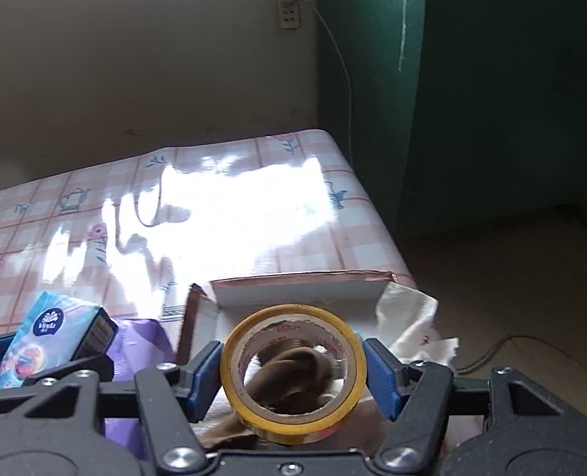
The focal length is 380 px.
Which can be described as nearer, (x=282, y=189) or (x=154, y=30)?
(x=282, y=189)

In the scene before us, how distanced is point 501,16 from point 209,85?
2.757 ft

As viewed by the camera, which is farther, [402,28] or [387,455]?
[402,28]

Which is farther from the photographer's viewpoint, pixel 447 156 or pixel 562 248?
pixel 562 248

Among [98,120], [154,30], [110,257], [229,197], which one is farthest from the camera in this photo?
[98,120]

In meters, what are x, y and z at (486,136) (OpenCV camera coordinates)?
(0.419, -0.226, 0.718)

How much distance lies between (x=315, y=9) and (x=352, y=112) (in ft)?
1.096

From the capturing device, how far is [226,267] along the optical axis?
0.394m

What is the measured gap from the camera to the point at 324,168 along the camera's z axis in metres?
0.517

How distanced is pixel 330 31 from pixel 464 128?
0.490 metres

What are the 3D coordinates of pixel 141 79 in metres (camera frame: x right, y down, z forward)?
(-0.453, -0.480, 0.990)

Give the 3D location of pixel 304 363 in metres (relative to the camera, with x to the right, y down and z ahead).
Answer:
(0.007, 0.078, 0.224)

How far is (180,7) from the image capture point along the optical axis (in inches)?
34.86

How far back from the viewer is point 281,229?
0.433 m

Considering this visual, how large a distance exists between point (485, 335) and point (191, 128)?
1.041 m

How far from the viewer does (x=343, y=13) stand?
0.818 m

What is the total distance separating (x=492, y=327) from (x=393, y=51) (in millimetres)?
662

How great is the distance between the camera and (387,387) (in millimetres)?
99

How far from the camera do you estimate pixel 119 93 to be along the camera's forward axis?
99.3 centimetres

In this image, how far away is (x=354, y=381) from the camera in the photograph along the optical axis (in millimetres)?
122

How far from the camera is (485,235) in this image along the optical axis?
1017 millimetres

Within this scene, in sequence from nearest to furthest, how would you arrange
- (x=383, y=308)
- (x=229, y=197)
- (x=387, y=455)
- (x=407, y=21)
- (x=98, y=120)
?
(x=387, y=455) → (x=383, y=308) → (x=229, y=197) → (x=407, y=21) → (x=98, y=120)

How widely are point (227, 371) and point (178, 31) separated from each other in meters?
1.078
